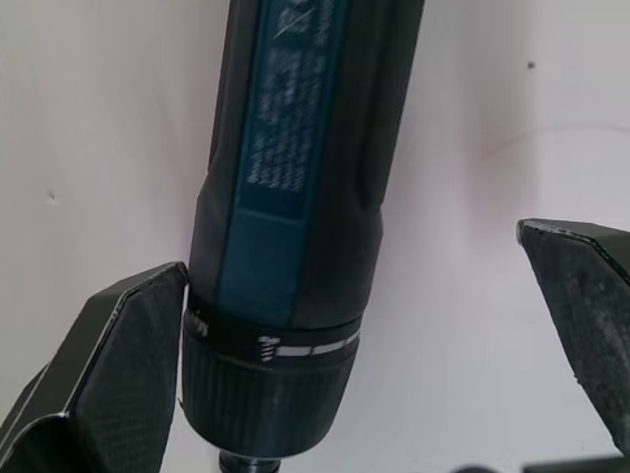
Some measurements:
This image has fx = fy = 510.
Query: The surface at 580,377 vs the surface at 488,105: is the first one farther from the camera? Answer yes or no.
Result: No
Query: Length of the straight line joining the surface at 488,105 and the surface at 296,195? Give it in centimetres. Roughly is fine. Tell me briefly.
Result: Somewhere around 6 centimeters.
Query: From where the camera stands, is the surface at 473,82 or the surface at 240,179 closer? Tell me briefly.
Result: The surface at 240,179, I think.
Query: How far back from the lens is the surface at 296,195? Give it in centimetres. Roughly is fine. Tell me briefly.
Result: Close to 8 centimeters.
Query: How far is the surface at 240,179 located from the surface at 580,377? Give it in centimetres. Roughly is fine. Tell me briefly.
Result: Roughly 7 centimeters in a straight line.
Query: In this photo, does the surface at 354,96 lie less than 6 centimeters from the point the shot was taken from? Answer yes or no.
Result: No
Query: Along the viewing direction, how far away is the surface at 315,38? Give it in centimetres. Roughly is fine. Tell me briefly.
Result: Depth: 8 centimeters.
